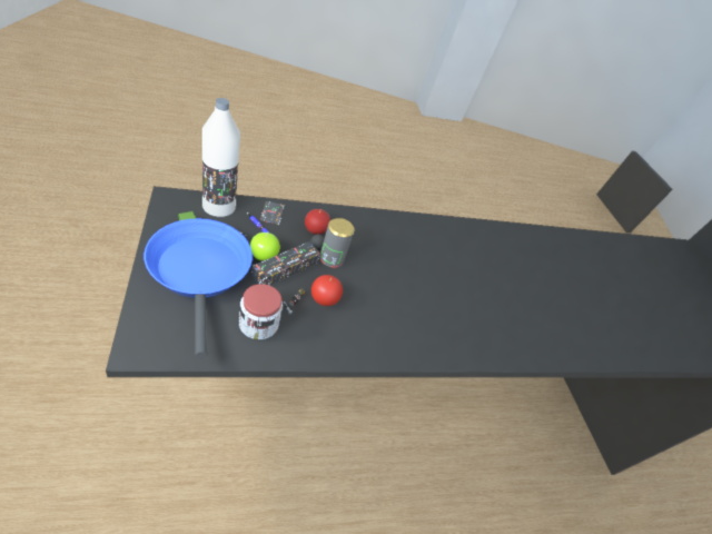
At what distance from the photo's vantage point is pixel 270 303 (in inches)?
35.81

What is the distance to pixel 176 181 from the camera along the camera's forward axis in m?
2.577

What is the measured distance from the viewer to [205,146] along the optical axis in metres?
1.031

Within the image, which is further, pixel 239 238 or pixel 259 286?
pixel 239 238

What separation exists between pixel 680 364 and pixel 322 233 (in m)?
1.054

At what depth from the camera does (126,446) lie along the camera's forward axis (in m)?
1.571

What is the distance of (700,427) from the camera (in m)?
1.663

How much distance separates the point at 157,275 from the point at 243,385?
0.994 m

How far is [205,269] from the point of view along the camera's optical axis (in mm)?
1038

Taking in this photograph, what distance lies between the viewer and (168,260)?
3.372ft

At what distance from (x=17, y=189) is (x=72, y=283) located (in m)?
0.734

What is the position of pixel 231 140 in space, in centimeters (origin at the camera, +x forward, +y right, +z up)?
(102.2, -29.6, 29.8)

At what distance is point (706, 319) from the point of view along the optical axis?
4.632ft

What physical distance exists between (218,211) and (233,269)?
19.8cm

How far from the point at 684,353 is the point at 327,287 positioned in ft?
3.451

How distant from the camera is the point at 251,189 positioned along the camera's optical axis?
2702mm

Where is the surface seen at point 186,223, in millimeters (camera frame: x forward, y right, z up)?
(1075, -426, 110)

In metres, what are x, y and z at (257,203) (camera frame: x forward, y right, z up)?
(1.249, -0.288, 0.184)

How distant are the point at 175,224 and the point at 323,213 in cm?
37.9
